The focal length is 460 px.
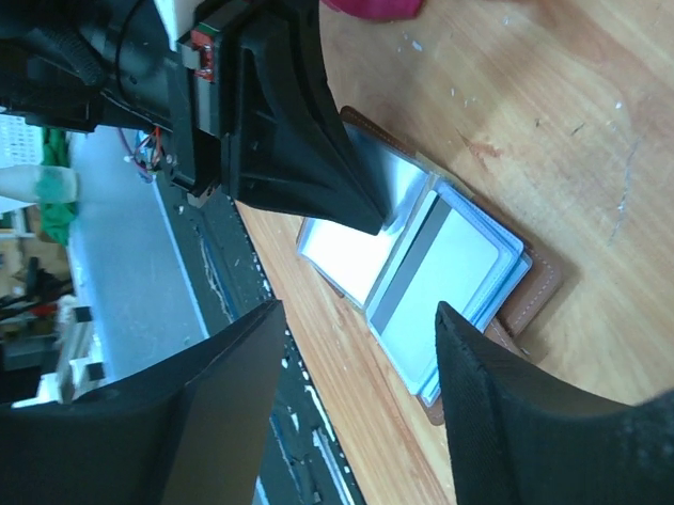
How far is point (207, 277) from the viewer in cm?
45.6

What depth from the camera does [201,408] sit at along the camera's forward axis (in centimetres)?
8.1

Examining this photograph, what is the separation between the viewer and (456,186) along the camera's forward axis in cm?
22.5

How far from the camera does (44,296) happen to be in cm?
329.1

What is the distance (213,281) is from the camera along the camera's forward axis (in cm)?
44.6

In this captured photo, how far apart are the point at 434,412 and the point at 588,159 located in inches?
5.79

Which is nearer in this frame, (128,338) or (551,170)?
(551,170)

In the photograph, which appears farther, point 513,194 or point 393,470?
point 393,470

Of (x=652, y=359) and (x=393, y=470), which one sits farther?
(x=393, y=470)

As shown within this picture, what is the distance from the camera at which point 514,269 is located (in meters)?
0.192

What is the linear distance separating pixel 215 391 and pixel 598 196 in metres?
0.164

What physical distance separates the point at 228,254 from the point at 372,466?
0.227 meters

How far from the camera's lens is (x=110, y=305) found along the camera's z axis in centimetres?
73.5

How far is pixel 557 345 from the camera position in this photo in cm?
19.3

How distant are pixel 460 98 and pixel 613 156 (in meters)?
0.082

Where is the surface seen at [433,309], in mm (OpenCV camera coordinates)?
(49, 28, 227)

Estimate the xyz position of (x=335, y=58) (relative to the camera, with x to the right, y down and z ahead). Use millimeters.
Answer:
(0, -128, 301)

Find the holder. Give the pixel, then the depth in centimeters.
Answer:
(541, 295), 19.6 centimeters
